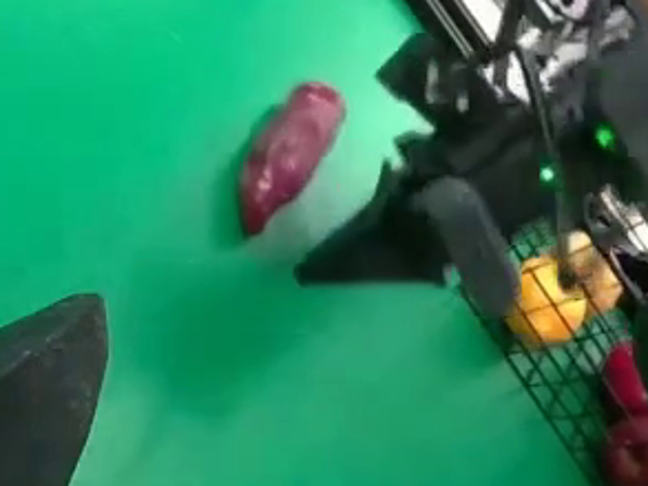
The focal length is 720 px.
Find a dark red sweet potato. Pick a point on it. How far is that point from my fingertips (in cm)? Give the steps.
Where the fingertips would meet: pixel (380, 332), depth: about 11.0 cm
Dark red sweet potato: pixel (293, 153), depth: about 43.6 cm
Ahead = object depth - fingertip depth = 43.6 - 11.0 = 32.6 cm
Right of the fingertips: about -2.3 cm
Down from the fingertips: about -5.2 cm
Total distance = sqrt(ahead^2 + right^2 + down^2) = sqrt(32.6^2 + (-2.3)^2 + (-5.2)^2) = 33.1 cm
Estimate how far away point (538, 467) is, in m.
0.503
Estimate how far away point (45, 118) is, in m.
0.367
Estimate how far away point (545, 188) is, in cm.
34.5
